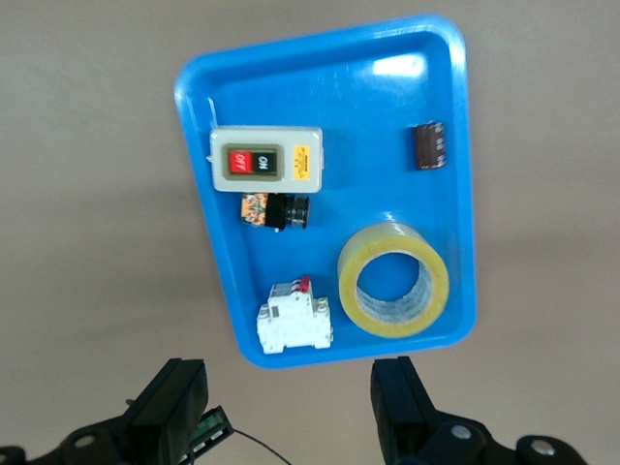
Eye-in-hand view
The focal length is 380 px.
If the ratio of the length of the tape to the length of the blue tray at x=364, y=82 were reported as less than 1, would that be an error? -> No.
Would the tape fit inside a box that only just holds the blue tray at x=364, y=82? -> Yes.
